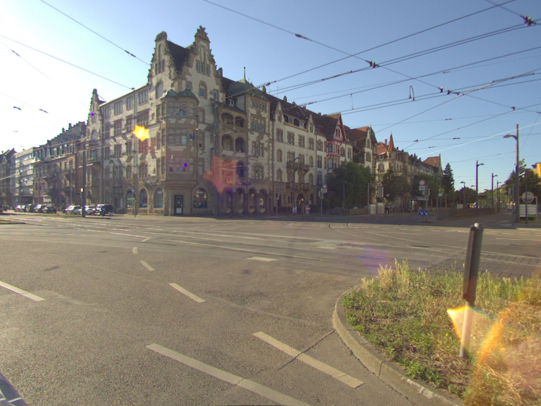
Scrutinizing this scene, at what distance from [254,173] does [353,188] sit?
22.5 metres

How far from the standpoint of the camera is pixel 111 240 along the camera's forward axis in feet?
48.7

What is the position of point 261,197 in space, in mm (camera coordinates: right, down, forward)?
(-1519, -923, 56911)

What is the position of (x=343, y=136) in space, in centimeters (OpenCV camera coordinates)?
(1612, -1426, 7536)

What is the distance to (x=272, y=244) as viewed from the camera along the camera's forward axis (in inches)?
537

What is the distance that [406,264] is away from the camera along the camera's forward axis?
29.4 ft

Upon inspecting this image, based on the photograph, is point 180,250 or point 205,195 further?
point 205,195

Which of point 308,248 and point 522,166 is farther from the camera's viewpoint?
point 522,166

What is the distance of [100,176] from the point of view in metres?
57.2

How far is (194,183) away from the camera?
43.9 metres

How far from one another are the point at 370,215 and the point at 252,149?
20.1 metres

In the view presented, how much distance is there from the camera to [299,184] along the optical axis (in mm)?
65221

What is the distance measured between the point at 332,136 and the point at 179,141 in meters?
38.3

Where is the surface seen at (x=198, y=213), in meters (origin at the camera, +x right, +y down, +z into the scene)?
(-9.86, 1.44, 45.76)

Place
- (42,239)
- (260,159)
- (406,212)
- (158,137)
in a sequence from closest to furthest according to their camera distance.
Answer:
1. (42,239)
2. (158,137)
3. (260,159)
4. (406,212)

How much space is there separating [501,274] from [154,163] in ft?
148

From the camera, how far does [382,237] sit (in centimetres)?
1718

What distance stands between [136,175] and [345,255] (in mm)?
45480

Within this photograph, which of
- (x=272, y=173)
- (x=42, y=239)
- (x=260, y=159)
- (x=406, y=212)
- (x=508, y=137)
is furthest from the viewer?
(x=406, y=212)

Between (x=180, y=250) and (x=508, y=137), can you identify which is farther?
(x=508, y=137)

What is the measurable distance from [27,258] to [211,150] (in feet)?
128

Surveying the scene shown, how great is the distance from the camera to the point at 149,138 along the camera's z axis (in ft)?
155

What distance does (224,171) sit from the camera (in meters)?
48.1
